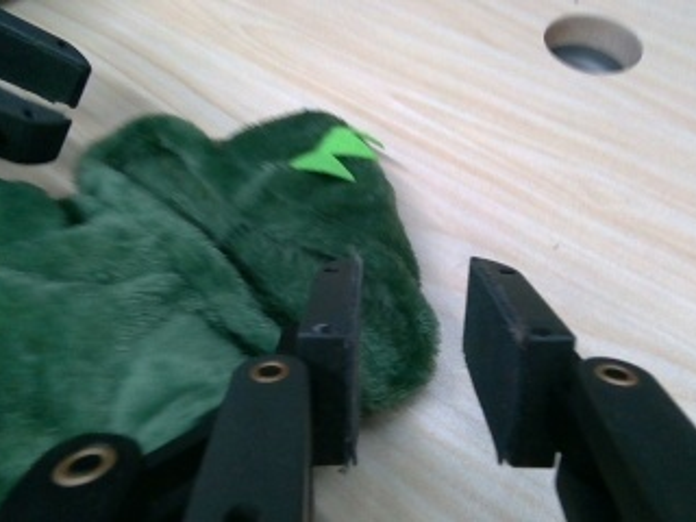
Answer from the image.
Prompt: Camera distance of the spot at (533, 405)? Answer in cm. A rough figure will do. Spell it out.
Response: seven centimetres

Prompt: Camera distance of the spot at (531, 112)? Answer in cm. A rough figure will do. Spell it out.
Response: twenty-two centimetres

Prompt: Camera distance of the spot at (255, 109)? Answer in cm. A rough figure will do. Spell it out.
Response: twenty-three centimetres

